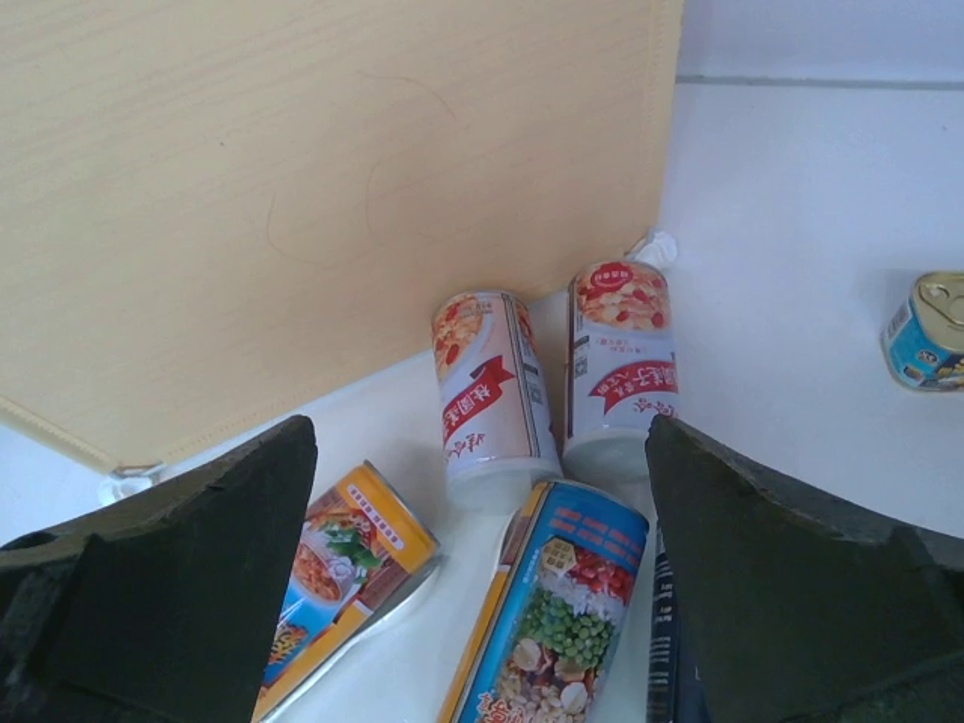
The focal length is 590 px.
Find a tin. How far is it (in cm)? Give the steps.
Location: (539, 651)
Endpoints: (488, 594), (617, 642)
Span in pixels = √((617 − 488)² + (642 − 594)²) = 138 px
Real span ≈ 6.2 cm
Depth = focal length × real span / span in pixels = 590 × 6.2 / 138 = 26.5 cm
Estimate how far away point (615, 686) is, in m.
0.30
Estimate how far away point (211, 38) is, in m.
0.21
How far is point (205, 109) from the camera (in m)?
0.23
